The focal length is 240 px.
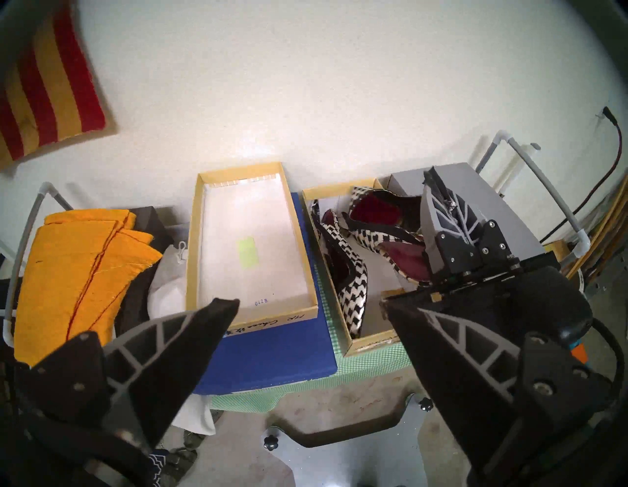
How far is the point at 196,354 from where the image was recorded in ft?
0.270

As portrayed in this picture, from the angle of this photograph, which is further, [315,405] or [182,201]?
[315,405]

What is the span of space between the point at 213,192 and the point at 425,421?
1.321 meters

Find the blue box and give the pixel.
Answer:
[272, 353]

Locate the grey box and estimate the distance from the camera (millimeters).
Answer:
(503, 203), 387 millimeters

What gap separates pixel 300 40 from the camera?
0.914ft

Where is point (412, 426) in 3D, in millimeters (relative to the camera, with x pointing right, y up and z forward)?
(439, -805, 917)

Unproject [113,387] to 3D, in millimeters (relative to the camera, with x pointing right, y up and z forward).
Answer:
(-52, -38, 50)

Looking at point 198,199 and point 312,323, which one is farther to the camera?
point 198,199

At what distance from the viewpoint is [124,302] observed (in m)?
0.286

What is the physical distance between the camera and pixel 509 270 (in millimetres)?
143

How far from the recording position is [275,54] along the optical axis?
28.8 cm

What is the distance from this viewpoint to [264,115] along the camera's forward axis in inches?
14.14

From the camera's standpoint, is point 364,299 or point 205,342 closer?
point 205,342

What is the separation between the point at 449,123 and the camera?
0.425 meters

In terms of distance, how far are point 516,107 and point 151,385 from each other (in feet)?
2.170

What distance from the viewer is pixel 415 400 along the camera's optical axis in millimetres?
980

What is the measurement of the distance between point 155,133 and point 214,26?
0.188m

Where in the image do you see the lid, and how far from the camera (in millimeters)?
(194, 237), 335 millimeters

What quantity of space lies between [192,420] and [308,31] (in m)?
0.515
